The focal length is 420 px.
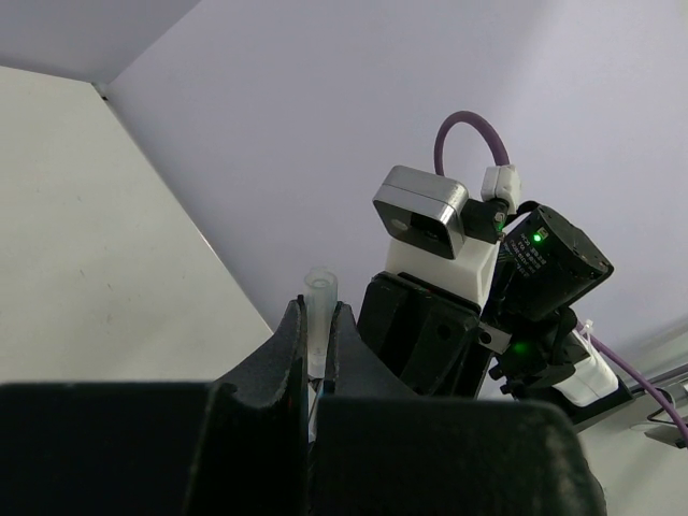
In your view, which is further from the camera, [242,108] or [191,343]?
[242,108]

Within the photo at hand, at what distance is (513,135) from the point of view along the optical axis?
734 mm

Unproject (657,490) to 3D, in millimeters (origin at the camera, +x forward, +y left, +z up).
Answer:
(950, -718, -524)

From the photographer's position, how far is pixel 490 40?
0.696 metres

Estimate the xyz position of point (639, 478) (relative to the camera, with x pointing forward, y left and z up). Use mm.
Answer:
(946, -674, -496)

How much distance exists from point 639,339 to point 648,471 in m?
0.362

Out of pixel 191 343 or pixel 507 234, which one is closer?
pixel 507 234

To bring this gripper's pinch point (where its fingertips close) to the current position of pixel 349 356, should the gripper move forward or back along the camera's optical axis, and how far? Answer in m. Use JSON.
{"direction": "back", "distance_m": 0.055}

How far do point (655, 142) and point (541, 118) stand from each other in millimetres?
199

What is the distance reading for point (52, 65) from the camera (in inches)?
25.05

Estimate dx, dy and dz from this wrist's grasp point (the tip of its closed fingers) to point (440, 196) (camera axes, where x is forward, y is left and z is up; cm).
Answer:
(4.5, -5.1, 4.7)

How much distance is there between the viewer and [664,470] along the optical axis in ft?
3.069

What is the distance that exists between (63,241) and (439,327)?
1.585 feet

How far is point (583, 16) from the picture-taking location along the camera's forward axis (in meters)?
0.674

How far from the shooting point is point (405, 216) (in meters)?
0.204

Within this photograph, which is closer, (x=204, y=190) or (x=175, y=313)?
(x=175, y=313)

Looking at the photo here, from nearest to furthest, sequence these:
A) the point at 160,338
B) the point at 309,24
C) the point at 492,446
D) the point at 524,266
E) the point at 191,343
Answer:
the point at 492,446
the point at 524,266
the point at 160,338
the point at 191,343
the point at 309,24

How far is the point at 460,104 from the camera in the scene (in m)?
0.728

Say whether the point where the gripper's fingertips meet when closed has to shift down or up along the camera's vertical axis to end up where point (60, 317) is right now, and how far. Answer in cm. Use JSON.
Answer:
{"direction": "down", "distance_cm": 4.2}

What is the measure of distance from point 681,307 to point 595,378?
51.4 centimetres

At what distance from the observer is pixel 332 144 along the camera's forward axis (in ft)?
2.512

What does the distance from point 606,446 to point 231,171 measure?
1002mm

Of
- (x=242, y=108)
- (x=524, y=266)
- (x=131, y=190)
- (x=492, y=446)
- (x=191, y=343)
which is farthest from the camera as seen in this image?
(x=242, y=108)

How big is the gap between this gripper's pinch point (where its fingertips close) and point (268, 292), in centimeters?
72.2

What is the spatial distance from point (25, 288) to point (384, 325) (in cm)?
40.2

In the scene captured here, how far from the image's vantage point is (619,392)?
47.0 cm

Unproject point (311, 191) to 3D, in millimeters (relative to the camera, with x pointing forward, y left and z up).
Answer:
(793, 59, 130)
